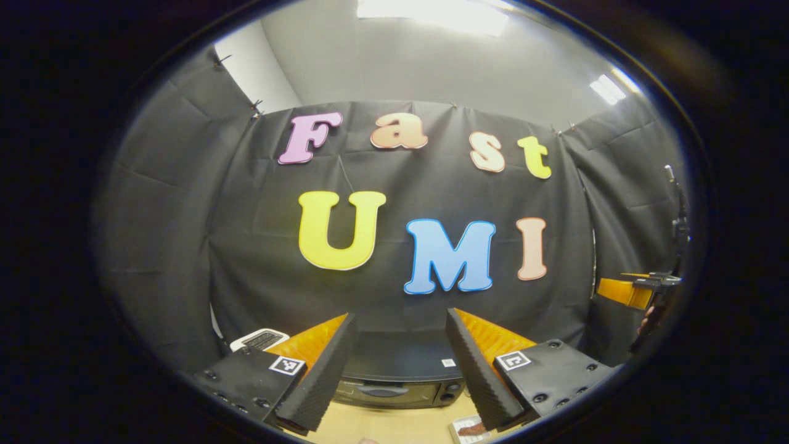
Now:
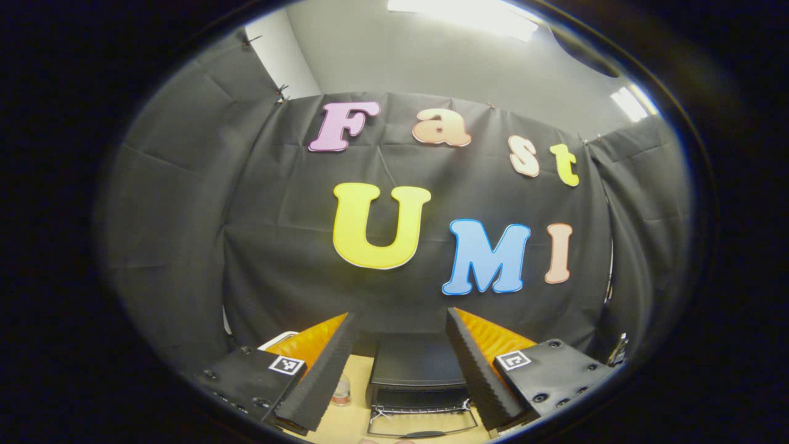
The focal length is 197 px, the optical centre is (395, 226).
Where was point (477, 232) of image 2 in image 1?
[436, 231]
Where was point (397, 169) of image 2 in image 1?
[356, 176]
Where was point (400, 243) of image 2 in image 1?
[358, 245]
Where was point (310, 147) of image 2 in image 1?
[280, 160]
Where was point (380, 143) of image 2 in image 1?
[341, 152]
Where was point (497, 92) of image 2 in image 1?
[471, 91]
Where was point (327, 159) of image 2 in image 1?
[294, 170]
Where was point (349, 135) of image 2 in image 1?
[314, 146]
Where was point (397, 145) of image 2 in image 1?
[357, 152]
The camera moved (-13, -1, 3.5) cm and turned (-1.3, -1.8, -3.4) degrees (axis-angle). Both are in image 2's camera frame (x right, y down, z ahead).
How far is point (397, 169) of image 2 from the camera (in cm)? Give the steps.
In image 1: (356, 176)
Lens distortion: too large to triangulate
Estimated depth ≈ 74.5 cm
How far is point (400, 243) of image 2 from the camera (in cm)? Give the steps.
In image 1: (358, 245)
Lens distortion: small
Without the rotation = (358, 245) rotated by (1.3, 1.8, 3.4) degrees = (364, 238)
Disparity in x = 364 - 400 = -36 px
Pixels from centre = 364 - 395 = -31 px
Depth = (focal length · move right - pixels from centre · move ahead) / disparity = (197 · (-13) - (-31) · 3.5) / (-36) = (-2561 - (-108.5)) / (-36) = -2452.5 / (-36) = 68.1 cm
